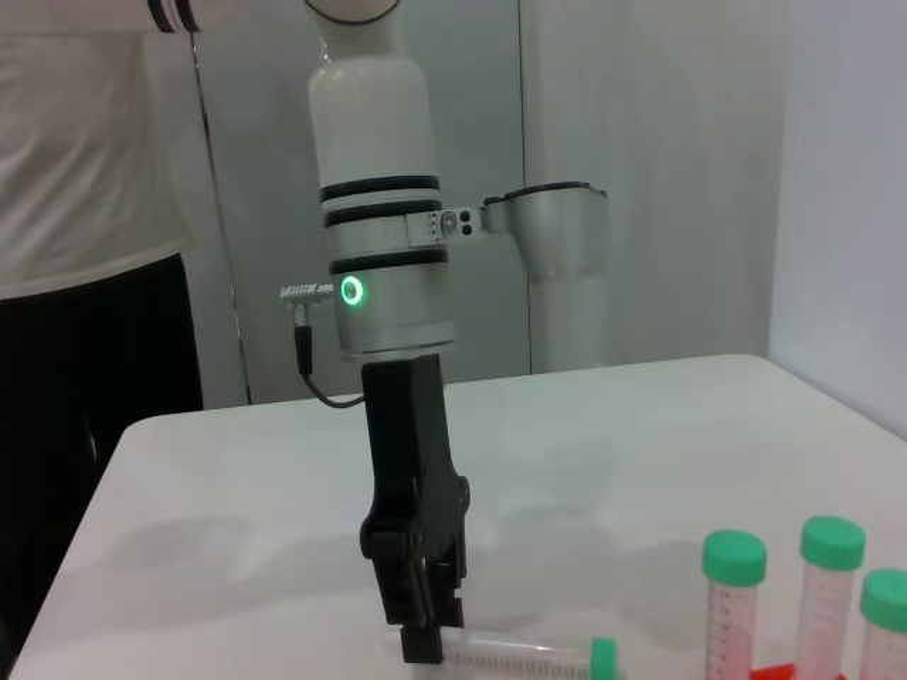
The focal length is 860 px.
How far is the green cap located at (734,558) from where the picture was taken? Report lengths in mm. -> 313mm.
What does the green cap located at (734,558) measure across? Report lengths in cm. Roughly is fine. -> 2cm.
